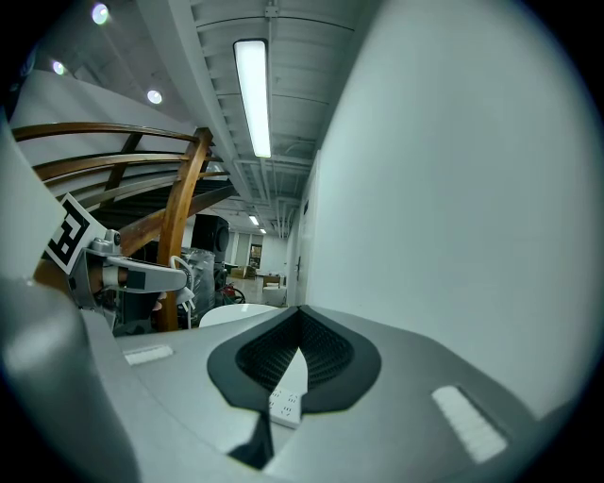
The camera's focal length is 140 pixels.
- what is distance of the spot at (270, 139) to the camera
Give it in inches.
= 48.0
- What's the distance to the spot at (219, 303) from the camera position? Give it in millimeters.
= 1922
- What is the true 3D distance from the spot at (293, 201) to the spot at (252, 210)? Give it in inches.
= 51.2
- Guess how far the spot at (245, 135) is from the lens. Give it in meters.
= 1.512
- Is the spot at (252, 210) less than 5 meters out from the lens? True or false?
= True
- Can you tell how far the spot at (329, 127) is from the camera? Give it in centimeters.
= 92.7
